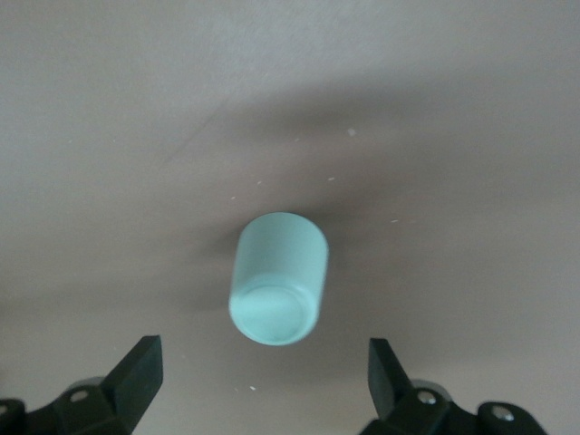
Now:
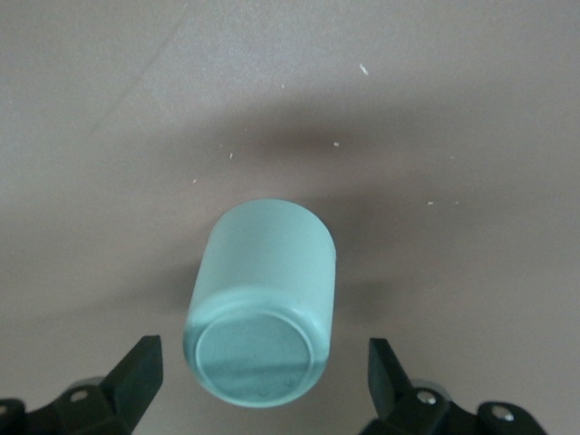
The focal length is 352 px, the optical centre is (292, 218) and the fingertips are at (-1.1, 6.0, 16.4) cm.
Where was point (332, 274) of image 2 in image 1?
[326, 268]
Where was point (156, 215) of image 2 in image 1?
[203, 218]
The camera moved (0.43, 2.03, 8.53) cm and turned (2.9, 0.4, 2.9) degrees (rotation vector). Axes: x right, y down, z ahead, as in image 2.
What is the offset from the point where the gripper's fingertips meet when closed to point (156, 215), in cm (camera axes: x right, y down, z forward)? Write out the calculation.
In image 1: (203, 218)
Lens distortion: small
Without the rotation = (203, 218) rotated by (-2.9, -0.4, -2.9) degrees = (201, 240)
Disparity in x = 201 − 156 = 45 px
Pixels from centre = 201 − 292 = -91 px
Depth = (focal length × move right − pixels from centre × move ahead) ÷ disparity = (352 × 0.43 − (-91) × 8.53) ÷ 45 = (151.36 − (-776.23)) ÷ 45 = 927.59 ÷ 45 = 20.6 cm
Right of the camera = (x − centre x) × depth ÷ focal length = (156 − 292) × 20.6 ÷ 352 = -8.0 cm
Down from the camera = (y − centre y) × depth ÷ focal length = (215 − 218) × 20.6 ÷ 352 = -0.2 cm
From the fingertips = (right, down, depth) − fingertips = (-8.0, -0.2, 20.6) − (-1.1, 6.0, 16.4) = (-6.9, -6.2, 4.2) cm
Is that point where the fingertips would close? no
